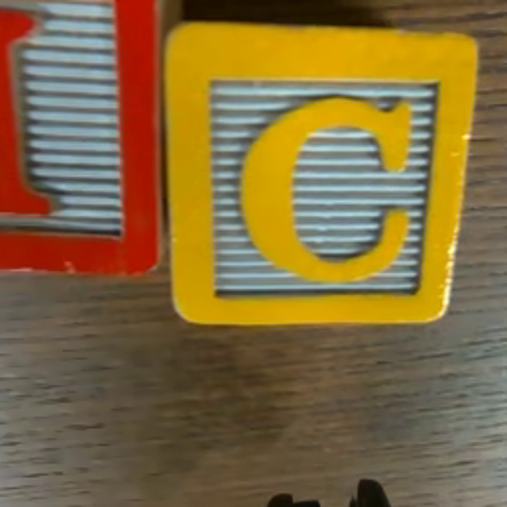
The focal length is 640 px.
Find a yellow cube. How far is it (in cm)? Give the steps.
Position in the image: (323, 112)
Edges: (321, 28), (321, 323)
Span in pixels = 323 - 28 = 295 px
Real span ~ 3.0 cm
Depth = focal length * real span / span in pixels = 640 * 3.0 / 295 = 6.5 cm
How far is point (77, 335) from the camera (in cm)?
10.0
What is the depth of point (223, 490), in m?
0.114
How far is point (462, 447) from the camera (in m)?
0.115
